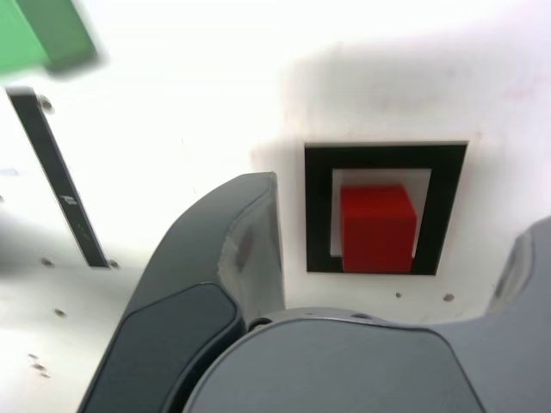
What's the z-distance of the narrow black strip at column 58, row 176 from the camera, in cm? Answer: 24.5 centimeters.
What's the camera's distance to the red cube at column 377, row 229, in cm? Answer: 19.2 centimeters.
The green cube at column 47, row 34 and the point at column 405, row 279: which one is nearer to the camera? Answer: The green cube at column 47, row 34.
